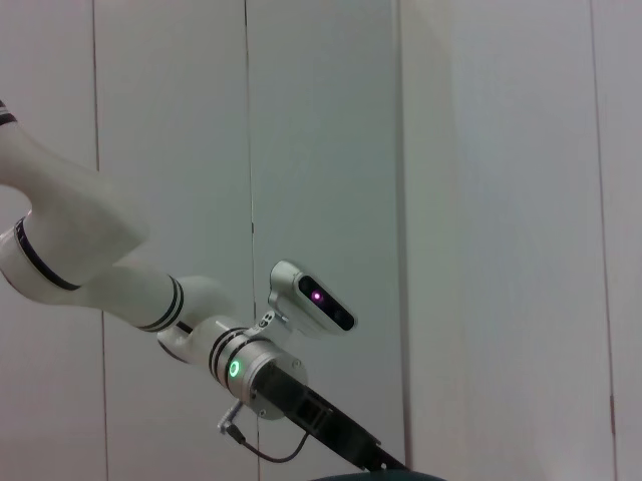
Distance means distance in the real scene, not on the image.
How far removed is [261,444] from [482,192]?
0.733 m

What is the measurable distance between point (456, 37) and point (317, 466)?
90.5 centimetres

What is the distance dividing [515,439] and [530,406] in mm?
72

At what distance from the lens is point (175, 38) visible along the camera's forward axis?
1394 millimetres

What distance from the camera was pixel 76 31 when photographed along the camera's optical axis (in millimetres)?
1377

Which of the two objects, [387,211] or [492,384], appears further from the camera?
[387,211]

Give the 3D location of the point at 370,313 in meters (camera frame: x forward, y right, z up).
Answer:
(1.348, 0.095, -0.157)

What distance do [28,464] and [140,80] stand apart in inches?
33.89

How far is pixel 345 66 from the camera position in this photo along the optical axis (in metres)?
1.403

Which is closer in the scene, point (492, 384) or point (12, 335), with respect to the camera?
point (492, 384)

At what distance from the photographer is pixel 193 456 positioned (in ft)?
4.225

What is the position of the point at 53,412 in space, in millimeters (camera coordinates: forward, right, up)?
(1288, -575, -357)

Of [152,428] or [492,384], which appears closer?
[492,384]

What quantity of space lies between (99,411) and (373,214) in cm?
72.3

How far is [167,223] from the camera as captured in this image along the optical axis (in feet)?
4.441

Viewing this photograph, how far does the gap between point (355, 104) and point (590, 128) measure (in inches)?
30.89

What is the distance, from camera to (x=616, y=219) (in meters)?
0.628

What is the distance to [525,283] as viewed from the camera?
2.675 ft

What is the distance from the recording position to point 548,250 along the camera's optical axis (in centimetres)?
75.6

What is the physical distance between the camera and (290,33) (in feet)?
4.621

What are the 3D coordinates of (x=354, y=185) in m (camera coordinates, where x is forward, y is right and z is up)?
(1.379, 0.061, 0.129)
